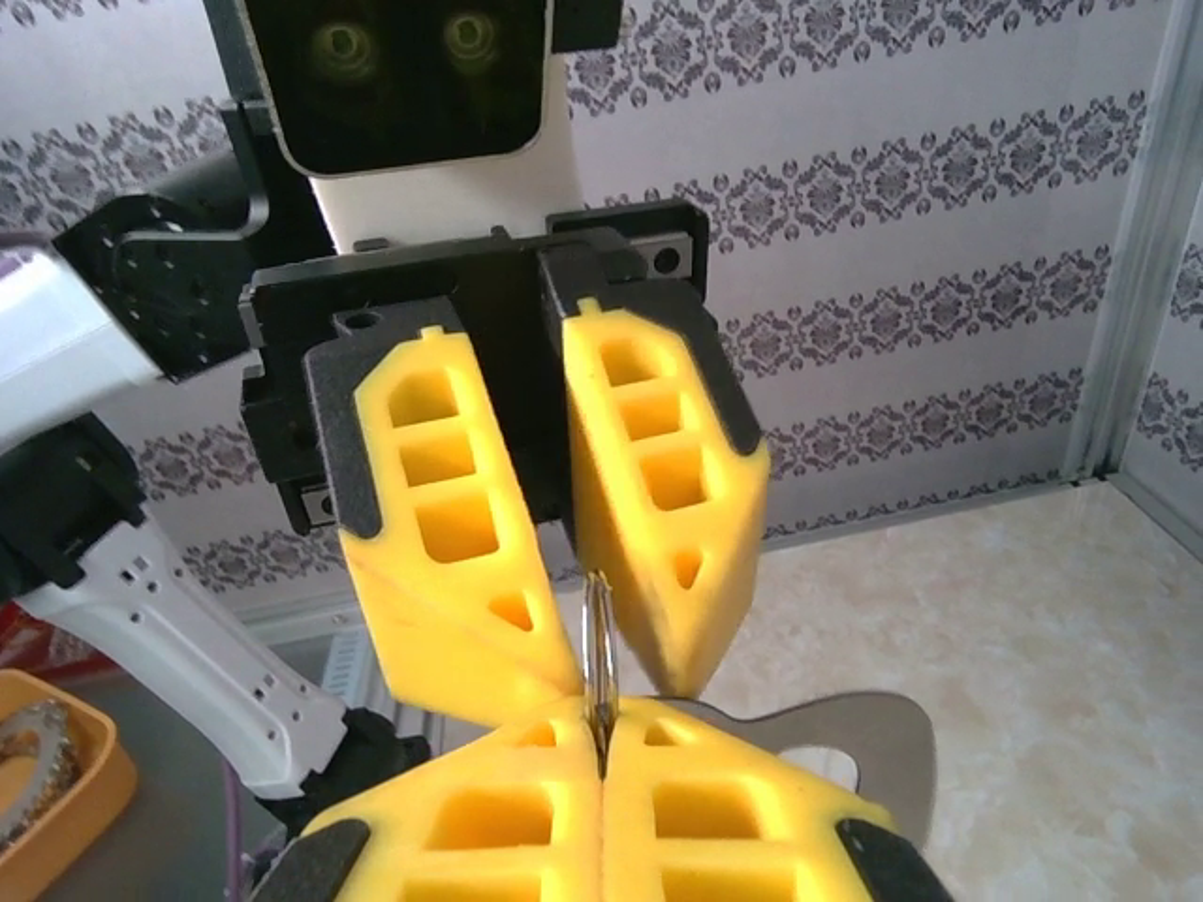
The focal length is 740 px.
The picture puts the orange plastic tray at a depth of 621 millimetres.
